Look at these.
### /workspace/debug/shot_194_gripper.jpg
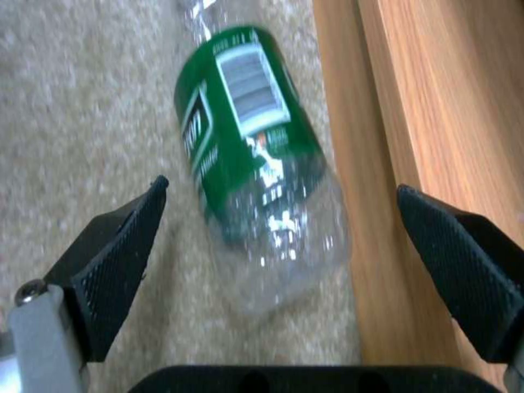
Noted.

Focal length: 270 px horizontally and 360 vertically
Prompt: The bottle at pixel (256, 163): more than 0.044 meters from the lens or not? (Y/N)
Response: Y

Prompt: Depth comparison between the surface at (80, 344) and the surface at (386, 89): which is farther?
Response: The surface at (386, 89)

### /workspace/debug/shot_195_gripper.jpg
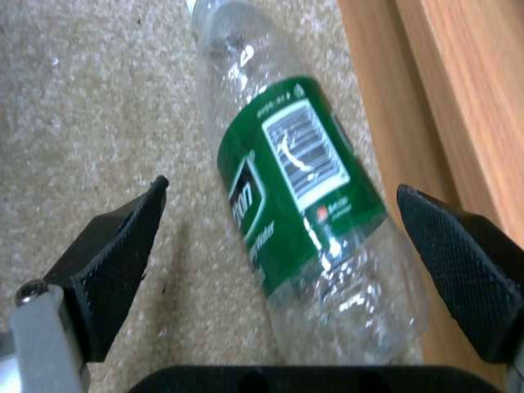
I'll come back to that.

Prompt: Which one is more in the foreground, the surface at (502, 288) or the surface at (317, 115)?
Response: The surface at (502, 288)

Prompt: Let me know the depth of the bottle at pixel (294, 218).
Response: Approximately 0.095 meters

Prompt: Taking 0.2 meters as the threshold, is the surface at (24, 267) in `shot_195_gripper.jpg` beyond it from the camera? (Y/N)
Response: N

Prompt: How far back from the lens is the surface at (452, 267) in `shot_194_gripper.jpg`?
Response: Approximately 0.088 meters

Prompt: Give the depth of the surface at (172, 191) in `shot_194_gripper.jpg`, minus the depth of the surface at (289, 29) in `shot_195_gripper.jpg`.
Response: -0.055 meters

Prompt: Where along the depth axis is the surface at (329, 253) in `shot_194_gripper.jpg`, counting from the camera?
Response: Approximately 0.106 meters

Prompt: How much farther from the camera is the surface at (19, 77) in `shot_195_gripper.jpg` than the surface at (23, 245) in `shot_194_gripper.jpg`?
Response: 0.027 meters

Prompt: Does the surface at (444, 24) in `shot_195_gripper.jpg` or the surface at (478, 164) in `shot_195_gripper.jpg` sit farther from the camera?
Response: The surface at (444, 24) in `shot_195_gripper.jpg`

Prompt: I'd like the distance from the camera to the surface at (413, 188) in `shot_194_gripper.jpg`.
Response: Approximately 0.115 meters

